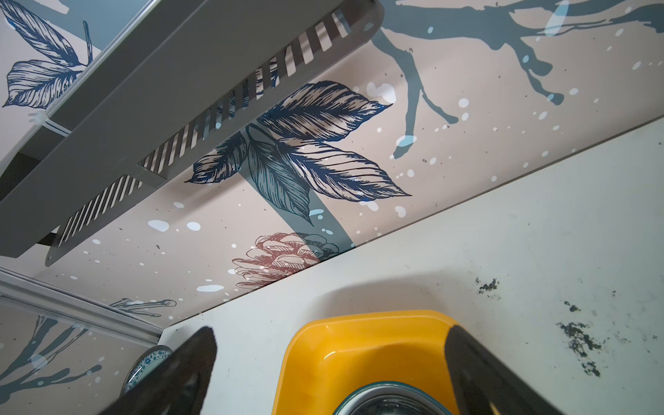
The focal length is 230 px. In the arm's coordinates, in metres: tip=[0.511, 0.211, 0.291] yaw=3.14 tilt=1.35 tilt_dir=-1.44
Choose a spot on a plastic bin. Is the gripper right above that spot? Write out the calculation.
Plastic bin: pixel (358, 344)
Where the gripper would land: below the picture
Error right in the picture ≈ -0.103 m
Error up in the picture ≈ 0.091 m
Picture right, in the arm's axes = (cos(yaw), sin(yaw)) = (cos(3.14), sin(3.14)) = (-1.000, 0.002)
Picture up, in the arm's axes = (-sin(yaw), cos(yaw)) = (-0.002, -1.000)
Move = error right × picture right + error up × picture up = -0.103 × (-1.000, 0.002) + 0.091 × (-0.002, -1.000) = (0.103, -0.091) m
Target = tip + move = (0.511, 0.211) + (0.103, -0.091) = (0.614, 0.120) m
Distance to move = √(0.103² + (-0.091)²) = 0.137 m
Lined up (within 0.02 m)? 0.137 ≥ 0.02, so no
